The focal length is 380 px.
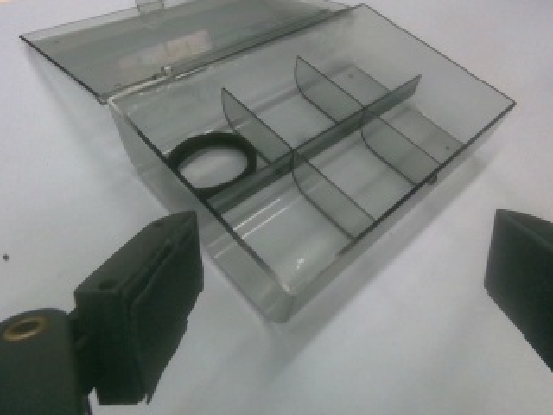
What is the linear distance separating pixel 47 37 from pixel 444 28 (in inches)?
12.64

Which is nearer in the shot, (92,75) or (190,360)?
(190,360)

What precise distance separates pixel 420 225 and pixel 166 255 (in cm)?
16.6

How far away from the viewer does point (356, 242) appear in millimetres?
142

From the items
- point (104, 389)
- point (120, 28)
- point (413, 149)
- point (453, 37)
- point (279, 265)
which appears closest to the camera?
point (104, 389)

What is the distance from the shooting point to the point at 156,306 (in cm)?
6.9

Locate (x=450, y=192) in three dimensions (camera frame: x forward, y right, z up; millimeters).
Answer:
(222, 107, 9)

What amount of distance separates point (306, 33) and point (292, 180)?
0.097 metres

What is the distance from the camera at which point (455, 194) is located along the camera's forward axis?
8.72 inches

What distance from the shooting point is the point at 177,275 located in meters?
0.078

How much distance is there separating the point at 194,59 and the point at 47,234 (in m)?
0.110

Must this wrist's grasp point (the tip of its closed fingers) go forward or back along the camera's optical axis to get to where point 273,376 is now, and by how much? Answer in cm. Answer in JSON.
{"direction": "forward", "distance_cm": 4.2}

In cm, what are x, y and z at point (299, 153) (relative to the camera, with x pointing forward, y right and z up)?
(19.3, 1.2, 2.8)

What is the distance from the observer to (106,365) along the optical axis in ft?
0.205

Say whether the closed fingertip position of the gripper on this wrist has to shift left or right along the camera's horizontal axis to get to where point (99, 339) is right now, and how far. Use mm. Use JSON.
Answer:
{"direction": "left", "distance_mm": 47}

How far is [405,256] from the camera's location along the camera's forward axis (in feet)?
0.632

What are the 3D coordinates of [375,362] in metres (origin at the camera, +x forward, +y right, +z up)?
(0.161, 0.044, -0.068)

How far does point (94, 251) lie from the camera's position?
17.8cm

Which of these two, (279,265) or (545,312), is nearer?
(545,312)

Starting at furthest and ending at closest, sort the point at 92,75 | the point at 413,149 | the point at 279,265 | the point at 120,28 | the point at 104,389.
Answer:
the point at 120,28 > the point at 92,75 > the point at 413,149 > the point at 279,265 > the point at 104,389

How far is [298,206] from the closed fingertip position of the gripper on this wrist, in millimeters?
90

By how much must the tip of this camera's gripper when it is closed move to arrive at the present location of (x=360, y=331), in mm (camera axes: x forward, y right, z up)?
(56, 19, -49)

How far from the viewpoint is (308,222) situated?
19.8 cm

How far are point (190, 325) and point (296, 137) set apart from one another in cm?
12.7

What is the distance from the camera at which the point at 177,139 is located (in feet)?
0.707

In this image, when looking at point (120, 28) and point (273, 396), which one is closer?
point (273, 396)

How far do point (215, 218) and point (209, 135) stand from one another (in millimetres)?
85
